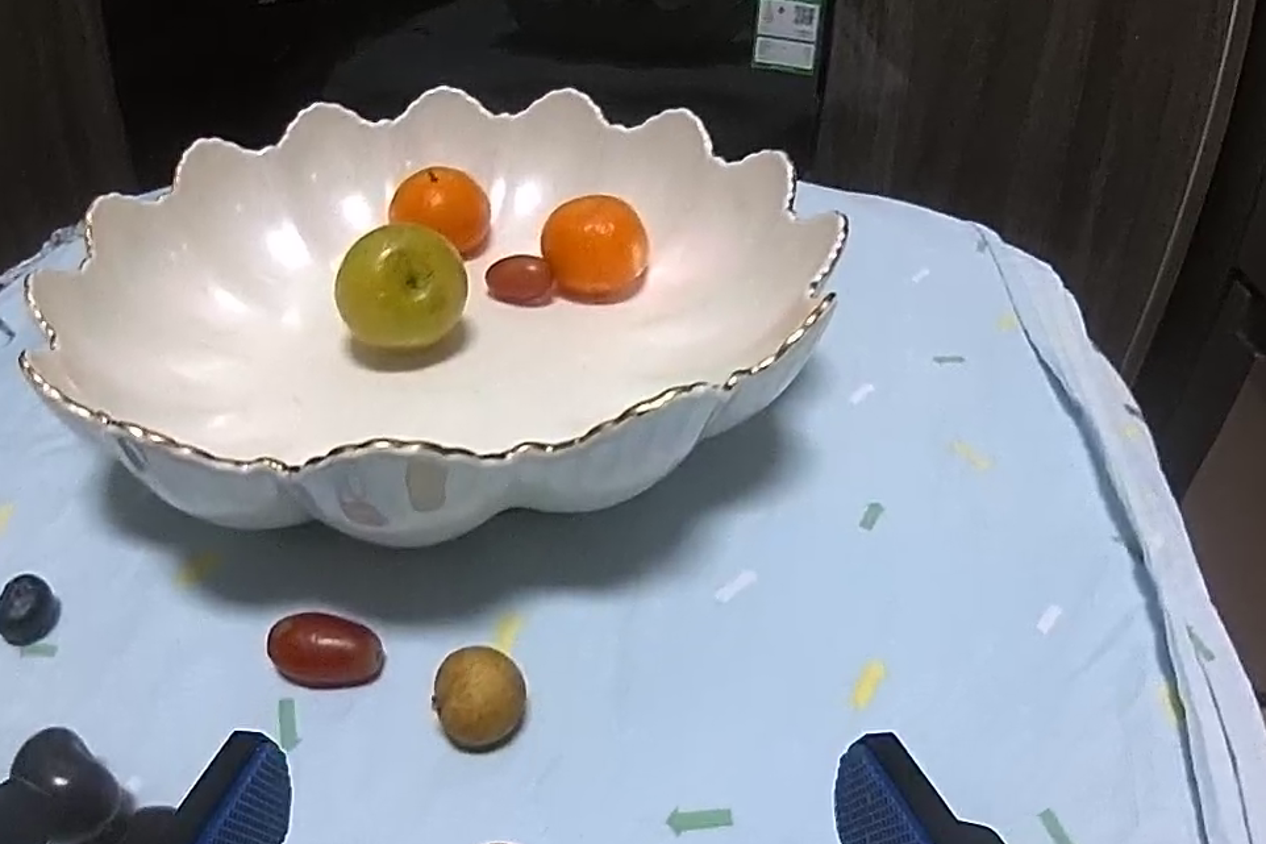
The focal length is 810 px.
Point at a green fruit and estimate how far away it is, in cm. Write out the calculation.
Location: (400, 291)
Endpoints: (334, 287), (467, 287)
Size in pixels = 467 - 334 = 133 px
Actual size ~ 4.8 cm
Depth = focal length * actual size / size in pixels = 810 * 4.8 / 133 = 29.2 cm
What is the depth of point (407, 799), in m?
0.175
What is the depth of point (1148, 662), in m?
0.188
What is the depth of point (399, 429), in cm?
26.4
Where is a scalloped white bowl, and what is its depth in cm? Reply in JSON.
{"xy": [195, 350], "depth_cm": 29.0}
